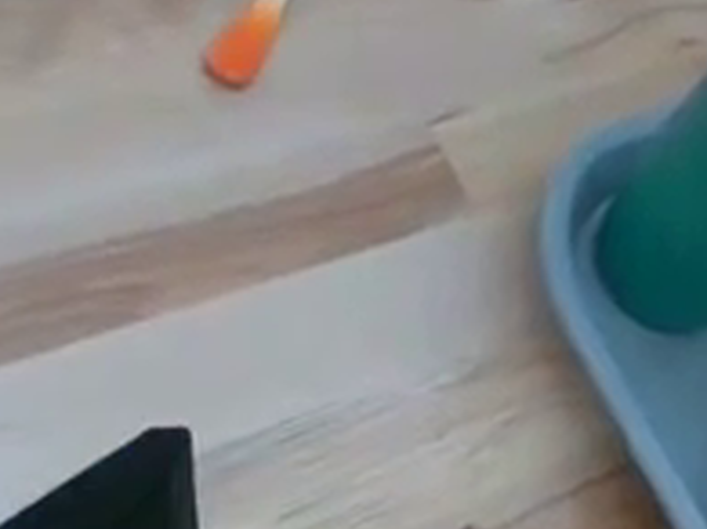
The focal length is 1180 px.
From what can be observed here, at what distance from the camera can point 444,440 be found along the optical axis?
368mm

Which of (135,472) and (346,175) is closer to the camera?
(135,472)

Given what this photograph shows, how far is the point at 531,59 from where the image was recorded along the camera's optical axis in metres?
0.459

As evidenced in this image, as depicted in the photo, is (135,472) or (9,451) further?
(9,451)

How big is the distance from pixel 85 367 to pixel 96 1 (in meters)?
0.135

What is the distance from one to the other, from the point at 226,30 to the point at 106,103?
0.177 ft

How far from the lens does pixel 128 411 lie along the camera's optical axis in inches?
13.31

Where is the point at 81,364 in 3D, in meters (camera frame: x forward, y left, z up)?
(0.339, 0.079, -0.029)

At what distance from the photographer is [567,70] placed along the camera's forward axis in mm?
464

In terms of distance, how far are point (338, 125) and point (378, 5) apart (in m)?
0.061

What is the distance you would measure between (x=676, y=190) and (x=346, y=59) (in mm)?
134

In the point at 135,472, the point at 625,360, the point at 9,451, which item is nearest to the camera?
the point at 135,472

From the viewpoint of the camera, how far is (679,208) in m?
0.353

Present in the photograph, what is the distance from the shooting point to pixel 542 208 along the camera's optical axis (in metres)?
0.425

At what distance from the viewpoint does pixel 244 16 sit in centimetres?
41.7

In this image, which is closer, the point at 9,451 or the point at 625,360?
the point at 9,451

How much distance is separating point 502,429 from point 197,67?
159mm

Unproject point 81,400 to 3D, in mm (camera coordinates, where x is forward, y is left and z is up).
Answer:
(334, 78, -39)

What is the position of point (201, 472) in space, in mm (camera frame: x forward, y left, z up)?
(337, 44, -60)

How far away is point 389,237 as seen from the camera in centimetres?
39.7

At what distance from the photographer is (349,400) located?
0.363 m

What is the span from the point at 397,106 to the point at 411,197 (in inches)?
1.47

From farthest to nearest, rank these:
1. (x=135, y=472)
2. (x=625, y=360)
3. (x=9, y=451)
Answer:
(x=625, y=360), (x=9, y=451), (x=135, y=472)
